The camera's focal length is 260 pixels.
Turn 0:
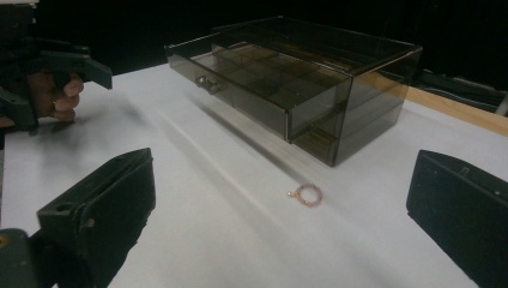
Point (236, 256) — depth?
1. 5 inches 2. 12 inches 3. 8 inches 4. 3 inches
3.
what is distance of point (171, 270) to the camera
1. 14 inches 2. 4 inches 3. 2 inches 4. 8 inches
4.
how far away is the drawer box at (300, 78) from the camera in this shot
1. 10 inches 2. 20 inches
1.
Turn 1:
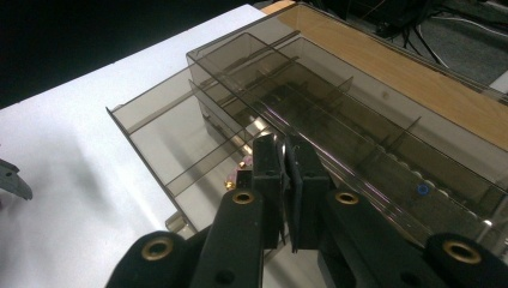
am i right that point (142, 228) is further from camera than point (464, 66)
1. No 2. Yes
1.
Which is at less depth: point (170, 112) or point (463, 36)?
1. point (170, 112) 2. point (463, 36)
1.
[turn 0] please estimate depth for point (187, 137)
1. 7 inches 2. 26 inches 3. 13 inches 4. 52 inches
3.
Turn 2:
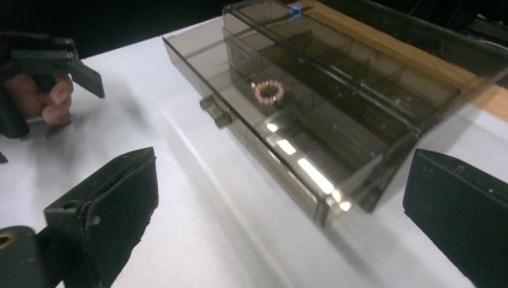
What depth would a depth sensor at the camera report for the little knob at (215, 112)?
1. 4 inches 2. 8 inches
2.
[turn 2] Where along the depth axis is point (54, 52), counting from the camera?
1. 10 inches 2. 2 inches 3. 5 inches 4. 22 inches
1.
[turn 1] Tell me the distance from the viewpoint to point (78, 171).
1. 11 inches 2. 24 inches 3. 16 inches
1.
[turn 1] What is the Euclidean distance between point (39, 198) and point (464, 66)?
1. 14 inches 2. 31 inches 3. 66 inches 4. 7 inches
3.
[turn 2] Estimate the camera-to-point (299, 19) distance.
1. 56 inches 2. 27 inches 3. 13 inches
3.
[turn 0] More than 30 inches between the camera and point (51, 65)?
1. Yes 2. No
2.
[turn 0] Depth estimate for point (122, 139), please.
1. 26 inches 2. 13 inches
2.
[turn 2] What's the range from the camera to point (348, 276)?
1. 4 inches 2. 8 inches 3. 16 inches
2.
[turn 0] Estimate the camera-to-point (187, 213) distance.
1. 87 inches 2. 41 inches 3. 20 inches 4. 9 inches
4.
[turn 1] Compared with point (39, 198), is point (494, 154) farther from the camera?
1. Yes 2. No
2.
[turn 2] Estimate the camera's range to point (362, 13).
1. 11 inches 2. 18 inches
1.
